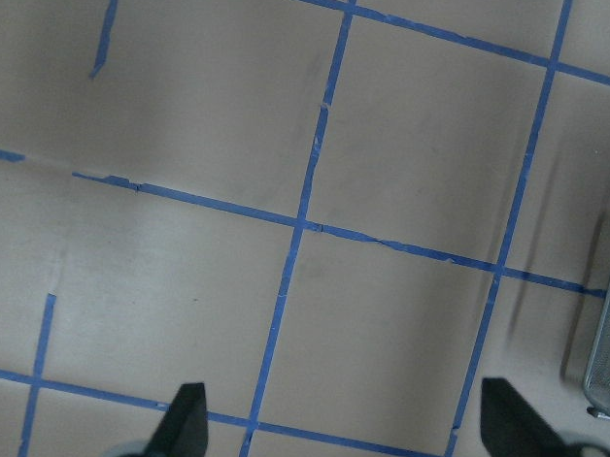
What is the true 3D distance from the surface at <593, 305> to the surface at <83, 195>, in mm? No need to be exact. 599
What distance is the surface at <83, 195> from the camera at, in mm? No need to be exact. 488
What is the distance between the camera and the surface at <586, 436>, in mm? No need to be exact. 550
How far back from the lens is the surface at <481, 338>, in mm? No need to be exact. 530
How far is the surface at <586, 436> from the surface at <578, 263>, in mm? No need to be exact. 217
